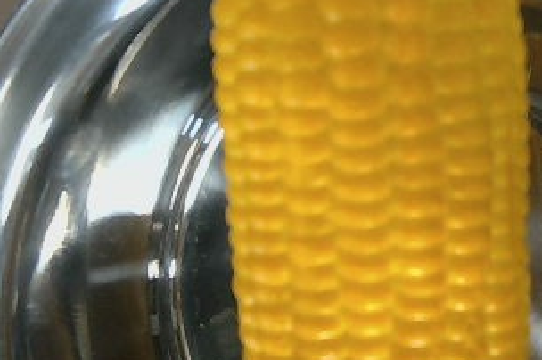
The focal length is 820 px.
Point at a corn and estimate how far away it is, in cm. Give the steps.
Pixel: (369, 56)
Endpoints: (230, 226), (524, 223)
Size in pixels = sqrt((524 - 230)**2 + (226 - 223)**2) = 294 px
True size ~ 5.0 cm
Distance = focal length * true size / size in pixels = 820 * 5.0 / 294 = 13.9 cm
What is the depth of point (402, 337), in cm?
13.6
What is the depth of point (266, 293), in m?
0.140
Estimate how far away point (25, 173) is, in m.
0.213
